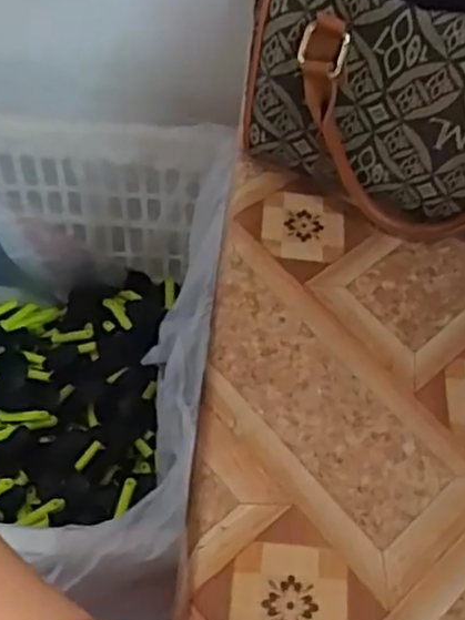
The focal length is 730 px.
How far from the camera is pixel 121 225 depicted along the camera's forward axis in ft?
3.960

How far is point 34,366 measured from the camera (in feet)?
3.911

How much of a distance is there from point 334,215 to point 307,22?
0.437 ft

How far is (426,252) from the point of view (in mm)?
516

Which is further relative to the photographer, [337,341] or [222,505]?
[337,341]

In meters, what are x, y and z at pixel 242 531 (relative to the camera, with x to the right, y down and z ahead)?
(0.005, 0.115, 0.370)

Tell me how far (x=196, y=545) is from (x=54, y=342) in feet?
2.938

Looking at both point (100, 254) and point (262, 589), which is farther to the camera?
point (100, 254)

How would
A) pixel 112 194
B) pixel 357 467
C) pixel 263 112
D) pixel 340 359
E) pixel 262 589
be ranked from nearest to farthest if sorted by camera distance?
1. pixel 262 589
2. pixel 357 467
3. pixel 340 359
4. pixel 263 112
5. pixel 112 194

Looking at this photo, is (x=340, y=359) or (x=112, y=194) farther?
(x=112, y=194)

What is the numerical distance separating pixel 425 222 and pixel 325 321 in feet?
0.392

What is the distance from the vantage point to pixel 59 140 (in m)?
1.117

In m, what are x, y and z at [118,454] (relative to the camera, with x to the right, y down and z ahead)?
(-0.166, 0.211, 1.059)

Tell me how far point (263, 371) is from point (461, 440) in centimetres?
12.4

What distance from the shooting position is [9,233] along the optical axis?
117.6 cm

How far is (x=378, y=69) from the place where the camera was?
1.502 ft

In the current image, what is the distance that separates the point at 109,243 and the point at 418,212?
0.776m

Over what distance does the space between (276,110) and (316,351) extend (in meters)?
0.169

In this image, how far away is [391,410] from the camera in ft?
1.392

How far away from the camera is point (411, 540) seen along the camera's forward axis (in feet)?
1.225

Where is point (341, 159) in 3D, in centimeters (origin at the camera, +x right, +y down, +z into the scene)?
(7.5, -10.2, 50.6)

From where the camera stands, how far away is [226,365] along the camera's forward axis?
0.437 m

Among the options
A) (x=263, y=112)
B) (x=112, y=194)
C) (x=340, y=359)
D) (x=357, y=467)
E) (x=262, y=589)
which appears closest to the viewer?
(x=262, y=589)
